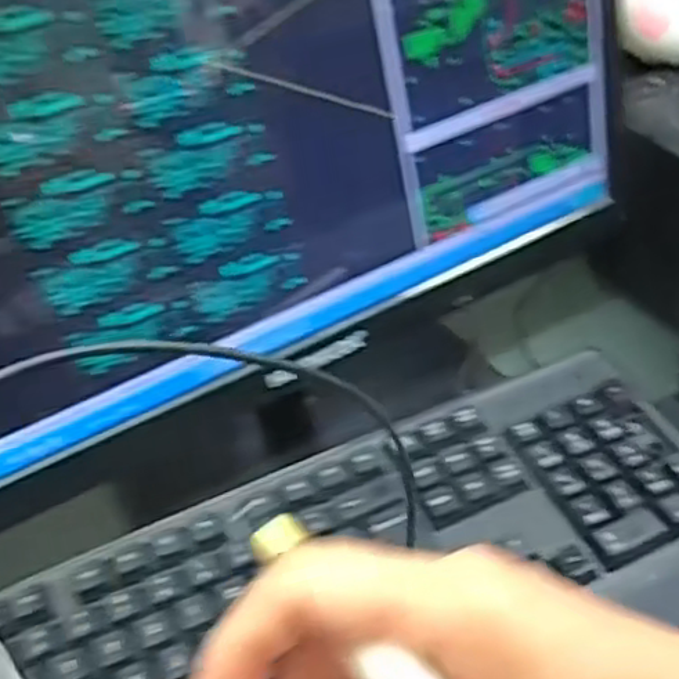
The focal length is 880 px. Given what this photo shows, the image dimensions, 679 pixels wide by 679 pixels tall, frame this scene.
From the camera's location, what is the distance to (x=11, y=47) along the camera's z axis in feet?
1.159

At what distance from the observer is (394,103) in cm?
43.6

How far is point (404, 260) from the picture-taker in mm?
478

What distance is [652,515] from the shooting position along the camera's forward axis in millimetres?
410

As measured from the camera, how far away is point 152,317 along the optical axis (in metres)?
0.419

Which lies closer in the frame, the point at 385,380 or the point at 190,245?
the point at 190,245

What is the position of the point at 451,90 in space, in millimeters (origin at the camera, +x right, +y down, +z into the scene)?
(58, -125, 452)

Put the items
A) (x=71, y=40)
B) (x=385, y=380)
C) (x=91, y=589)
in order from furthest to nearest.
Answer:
(x=385, y=380), (x=91, y=589), (x=71, y=40)

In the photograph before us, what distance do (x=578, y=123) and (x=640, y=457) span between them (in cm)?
19.5

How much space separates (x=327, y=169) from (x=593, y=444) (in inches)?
15.53

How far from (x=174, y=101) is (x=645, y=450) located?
0.284 meters

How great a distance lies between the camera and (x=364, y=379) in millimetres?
565

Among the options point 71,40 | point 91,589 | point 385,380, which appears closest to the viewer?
point 71,40

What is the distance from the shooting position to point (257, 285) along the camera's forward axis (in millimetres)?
437

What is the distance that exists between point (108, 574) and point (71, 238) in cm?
15.5

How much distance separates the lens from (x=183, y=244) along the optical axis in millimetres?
414

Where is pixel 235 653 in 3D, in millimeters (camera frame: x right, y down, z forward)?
(-24, 74, 204)

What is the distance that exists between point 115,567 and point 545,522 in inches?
8.16

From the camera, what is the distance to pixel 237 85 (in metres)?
0.398

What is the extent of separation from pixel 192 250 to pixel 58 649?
0.189 metres

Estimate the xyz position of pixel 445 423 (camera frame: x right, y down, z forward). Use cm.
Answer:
(5.7, 4.5, 46.0)

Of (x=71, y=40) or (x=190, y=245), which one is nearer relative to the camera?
(x=71, y=40)
